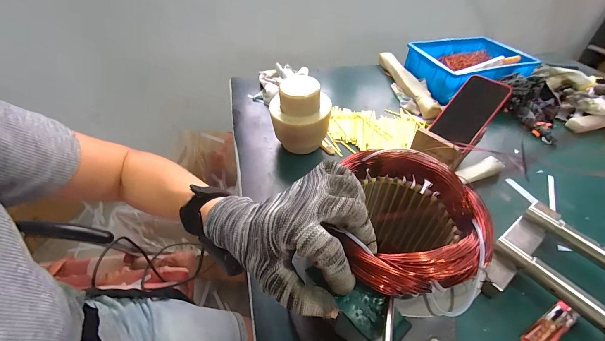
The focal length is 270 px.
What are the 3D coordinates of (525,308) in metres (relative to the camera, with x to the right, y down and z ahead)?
(0.271, 0.168, 0.325)

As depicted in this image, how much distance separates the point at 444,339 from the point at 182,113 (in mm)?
1326

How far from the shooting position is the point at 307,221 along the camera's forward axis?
0.614 feet

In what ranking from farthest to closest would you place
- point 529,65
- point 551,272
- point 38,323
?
point 529,65 > point 551,272 > point 38,323

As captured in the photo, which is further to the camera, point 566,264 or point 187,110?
point 187,110

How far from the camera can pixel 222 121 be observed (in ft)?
4.155

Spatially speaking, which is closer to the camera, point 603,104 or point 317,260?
point 317,260

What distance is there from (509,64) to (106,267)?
1.053 m

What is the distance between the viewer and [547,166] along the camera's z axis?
1.683 ft

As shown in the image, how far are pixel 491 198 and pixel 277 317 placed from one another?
0.399 meters

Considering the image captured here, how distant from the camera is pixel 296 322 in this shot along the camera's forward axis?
30.0 centimetres

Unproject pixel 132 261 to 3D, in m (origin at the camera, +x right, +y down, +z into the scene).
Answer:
(-0.373, 0.199, 0.585)

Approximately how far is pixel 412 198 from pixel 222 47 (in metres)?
1.152

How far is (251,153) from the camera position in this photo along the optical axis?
0.522m

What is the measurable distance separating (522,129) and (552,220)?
0.316m

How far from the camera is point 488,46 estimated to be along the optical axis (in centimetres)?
74.7

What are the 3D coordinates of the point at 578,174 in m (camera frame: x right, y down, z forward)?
(0.519, 0.007, 0.502)

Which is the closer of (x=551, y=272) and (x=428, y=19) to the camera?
(x=551, y=272)

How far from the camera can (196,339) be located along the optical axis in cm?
43.6

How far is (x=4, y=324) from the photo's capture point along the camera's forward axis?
0.182m

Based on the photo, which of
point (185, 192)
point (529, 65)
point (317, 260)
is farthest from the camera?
point (529, 65)

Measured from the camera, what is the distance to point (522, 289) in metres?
0.339

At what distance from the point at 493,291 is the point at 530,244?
10.0 cm
